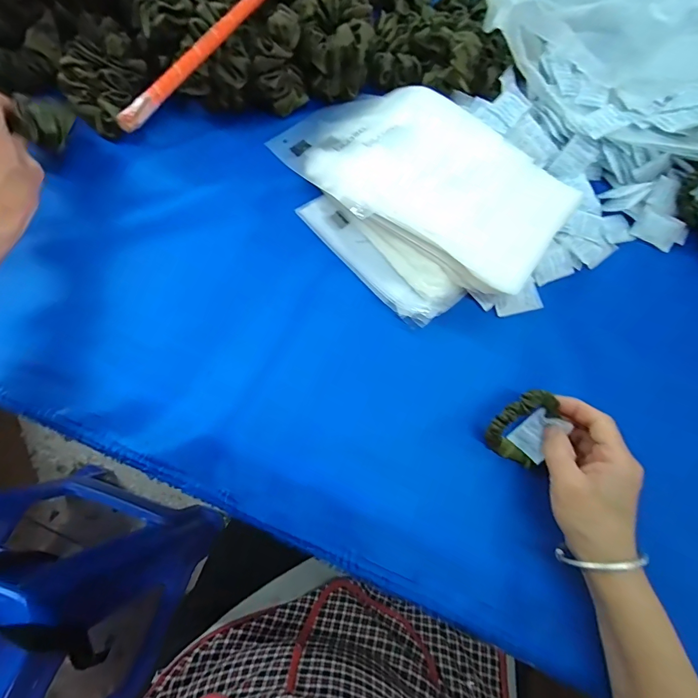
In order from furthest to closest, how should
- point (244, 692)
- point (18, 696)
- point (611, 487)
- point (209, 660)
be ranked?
point (18, 696) → point (209, 660) → point (244, 692) → point (611, 487)

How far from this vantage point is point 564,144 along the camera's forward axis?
0.43 meters

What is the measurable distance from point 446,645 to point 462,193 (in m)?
0.48

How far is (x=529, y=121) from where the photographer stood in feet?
1.39

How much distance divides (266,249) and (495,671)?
51.7 centimetres

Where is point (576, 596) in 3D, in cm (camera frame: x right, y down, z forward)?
(18.2, 19.8, 30.7)

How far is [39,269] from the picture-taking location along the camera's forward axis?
375 millimetres

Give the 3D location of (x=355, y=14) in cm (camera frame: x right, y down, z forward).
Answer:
(0.8, -37.0, 42.5)

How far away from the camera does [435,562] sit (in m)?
0.32

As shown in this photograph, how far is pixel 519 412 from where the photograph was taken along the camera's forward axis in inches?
12.49

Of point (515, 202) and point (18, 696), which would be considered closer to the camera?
point (515, 202)

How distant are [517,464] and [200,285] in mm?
347

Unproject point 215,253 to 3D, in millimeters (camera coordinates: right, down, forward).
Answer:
(-138, -99, 398)

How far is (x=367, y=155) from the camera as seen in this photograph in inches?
15.36

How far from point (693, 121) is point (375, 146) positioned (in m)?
0.34

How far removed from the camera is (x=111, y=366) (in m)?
0.36

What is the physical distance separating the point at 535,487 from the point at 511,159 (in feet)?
1.03

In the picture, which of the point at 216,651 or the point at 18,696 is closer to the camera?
the point at 216,651

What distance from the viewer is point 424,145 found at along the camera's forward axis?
391 millimetres

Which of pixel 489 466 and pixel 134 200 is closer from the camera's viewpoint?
pixel 489 466

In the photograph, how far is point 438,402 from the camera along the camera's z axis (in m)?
0.38

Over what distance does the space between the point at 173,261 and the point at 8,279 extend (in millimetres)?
151

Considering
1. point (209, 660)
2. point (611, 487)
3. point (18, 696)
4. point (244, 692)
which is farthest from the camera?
point (18, 696)
